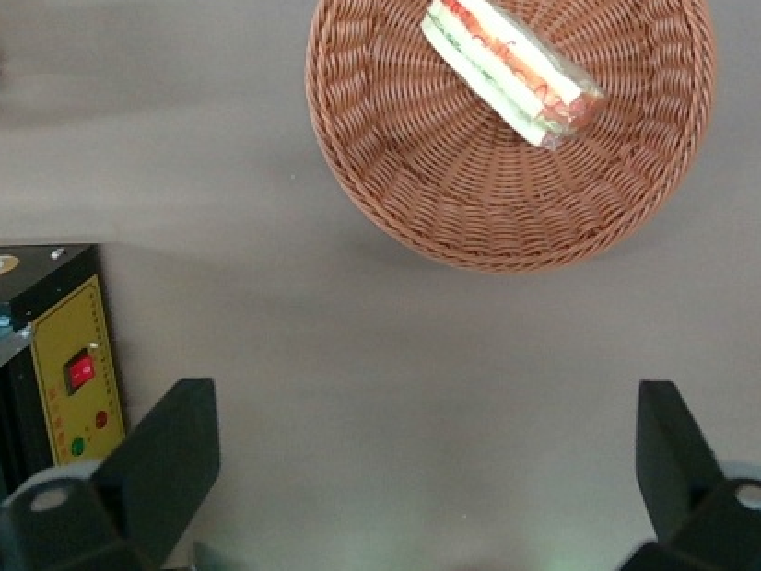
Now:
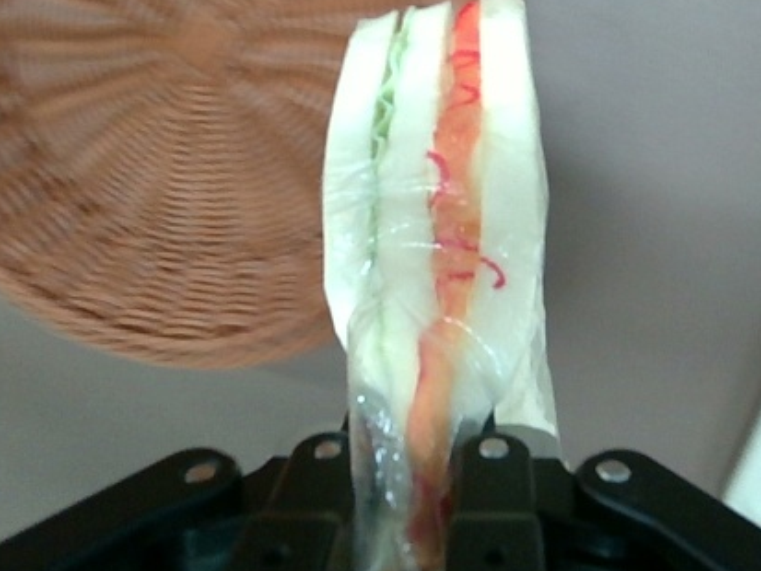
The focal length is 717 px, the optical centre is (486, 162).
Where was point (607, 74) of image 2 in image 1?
[743, 3]
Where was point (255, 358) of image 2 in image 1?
[617, 238]
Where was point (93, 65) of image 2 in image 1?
[440, 114]
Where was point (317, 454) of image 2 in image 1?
on the gripper
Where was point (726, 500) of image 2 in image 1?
out of view
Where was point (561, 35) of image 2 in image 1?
out of view
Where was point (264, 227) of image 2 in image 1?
[576, 169]
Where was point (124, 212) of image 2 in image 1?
[488, 195]
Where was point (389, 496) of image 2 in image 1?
moved
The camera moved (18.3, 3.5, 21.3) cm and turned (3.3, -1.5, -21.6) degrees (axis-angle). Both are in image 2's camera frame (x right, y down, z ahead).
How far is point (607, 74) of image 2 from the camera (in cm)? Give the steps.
Same point in image 1: (743, 3)
Lens distortion: small
With the camera's turn undone = (743, 3) rotated by (-3.3, 1.5, 21.6) degrees = (795, 153)
Disparity in x = 795 - 607 = 188 px
Pixels from centre = 795 - 486 = 309 px
Depth = (focal length * move right - pixels from centre * move ahead) / disparity = (717 * 18.3 - 309 * 21.3) / 188 = (13121.1 - 6581.7) / 188 = 6539.4 / 188 = 34.8 cm
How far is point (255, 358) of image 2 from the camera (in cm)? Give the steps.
Same point in image 1: (617, 238)
Lens distortion: small
With the camera's turn undone = (617, 238) rotated by (-3.3, 1.5, 21.6) degrees = (592, 327)
Disparity in x = 592 - 255 = 337 px
Pixels from centre = 592 - 486 = 106 px
Depth = (focal length * move right - pixels from centre * move ahead) / disparity = (717 * 18.3 - 106 * 21.3) / 337 = (13121.1 - 2257.8) / 337 = 10863.3 / 337 = 32.2 cm
